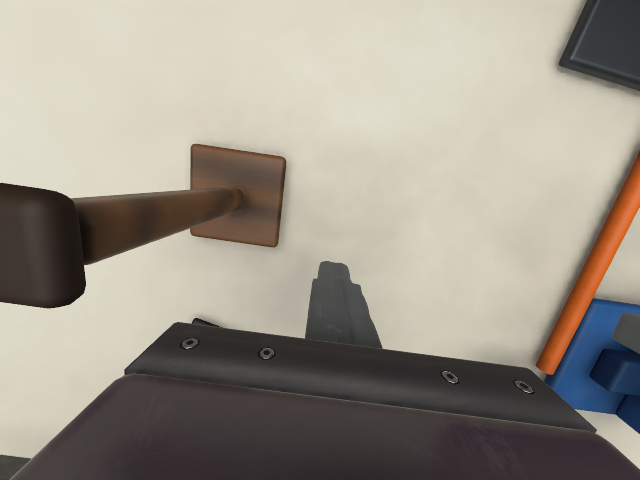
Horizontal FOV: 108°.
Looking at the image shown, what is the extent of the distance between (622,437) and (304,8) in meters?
0.611

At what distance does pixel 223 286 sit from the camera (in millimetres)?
260

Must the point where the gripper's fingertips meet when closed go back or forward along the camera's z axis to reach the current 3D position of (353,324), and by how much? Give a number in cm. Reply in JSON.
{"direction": "back", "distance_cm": 8.3}

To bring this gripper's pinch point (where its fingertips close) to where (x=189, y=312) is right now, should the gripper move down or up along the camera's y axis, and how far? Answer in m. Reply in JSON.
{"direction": "down", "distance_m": 0.055}

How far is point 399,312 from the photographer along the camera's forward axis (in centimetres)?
26.4

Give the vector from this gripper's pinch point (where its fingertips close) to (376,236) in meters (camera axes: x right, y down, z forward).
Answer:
(0.049, -0.032, 0.059)

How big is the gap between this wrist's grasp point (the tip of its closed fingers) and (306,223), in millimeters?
76

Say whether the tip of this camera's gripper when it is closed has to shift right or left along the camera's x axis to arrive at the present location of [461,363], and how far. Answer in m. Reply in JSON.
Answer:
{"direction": "right", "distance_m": 0.033}

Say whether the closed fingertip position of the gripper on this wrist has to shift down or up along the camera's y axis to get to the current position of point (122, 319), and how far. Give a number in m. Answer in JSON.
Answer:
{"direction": "down", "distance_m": 0.064}

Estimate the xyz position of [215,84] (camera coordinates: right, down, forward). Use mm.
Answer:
(-94, -140, 210)

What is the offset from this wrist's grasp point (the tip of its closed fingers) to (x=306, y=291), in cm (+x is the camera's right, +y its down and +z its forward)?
(-2.4, 2.9, 7.6)

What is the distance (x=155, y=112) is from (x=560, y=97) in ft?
1.200

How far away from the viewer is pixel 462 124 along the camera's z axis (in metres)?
0.215

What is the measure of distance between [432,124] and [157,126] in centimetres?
25.6

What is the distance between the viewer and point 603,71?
7.60 inches

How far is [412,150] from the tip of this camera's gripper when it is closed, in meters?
0.142

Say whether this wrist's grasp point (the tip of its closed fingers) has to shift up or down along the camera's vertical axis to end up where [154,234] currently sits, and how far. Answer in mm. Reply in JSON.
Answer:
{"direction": "up", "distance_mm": 31}

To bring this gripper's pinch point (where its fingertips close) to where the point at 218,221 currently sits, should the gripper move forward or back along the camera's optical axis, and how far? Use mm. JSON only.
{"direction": "forward", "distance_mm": 48}

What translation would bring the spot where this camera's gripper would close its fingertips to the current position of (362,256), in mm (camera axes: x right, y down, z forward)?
(36, -11, 65)

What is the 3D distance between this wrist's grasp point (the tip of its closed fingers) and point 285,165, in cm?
11.3
